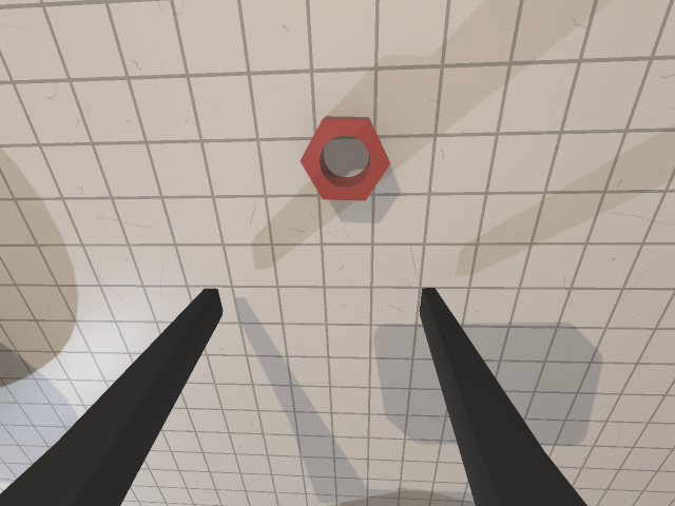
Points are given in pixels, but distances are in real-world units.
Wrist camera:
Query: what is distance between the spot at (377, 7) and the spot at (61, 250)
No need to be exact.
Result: 0.12 m
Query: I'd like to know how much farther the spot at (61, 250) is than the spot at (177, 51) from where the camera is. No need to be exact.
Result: 0.03 m
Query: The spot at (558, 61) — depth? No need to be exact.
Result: 0.08 m
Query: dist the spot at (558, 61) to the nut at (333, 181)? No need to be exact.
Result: 0.06 m
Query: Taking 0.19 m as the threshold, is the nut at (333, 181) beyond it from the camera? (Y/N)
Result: N
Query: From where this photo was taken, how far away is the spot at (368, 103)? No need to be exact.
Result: 0.08 m
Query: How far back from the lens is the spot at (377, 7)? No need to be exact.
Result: 0.07 m
